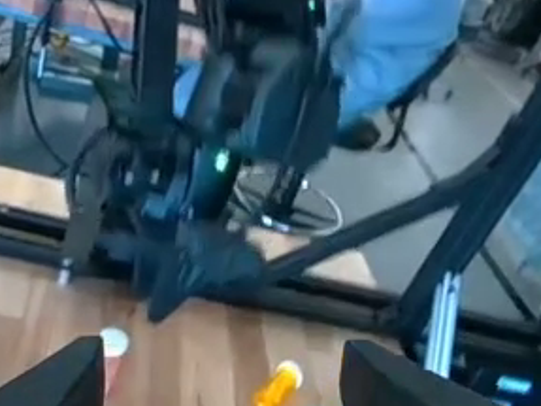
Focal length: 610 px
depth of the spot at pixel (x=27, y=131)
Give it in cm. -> About 232.2 centimeters.
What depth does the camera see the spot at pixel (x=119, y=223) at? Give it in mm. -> About 644 millimeters.
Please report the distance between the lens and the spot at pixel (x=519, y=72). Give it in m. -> About 6.234 meters.
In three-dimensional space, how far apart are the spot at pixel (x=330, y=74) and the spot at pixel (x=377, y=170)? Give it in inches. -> About 115.3 inches.
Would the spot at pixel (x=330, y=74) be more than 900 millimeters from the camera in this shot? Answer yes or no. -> No.
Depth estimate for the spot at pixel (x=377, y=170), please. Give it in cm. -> About 335.8 centimeters.
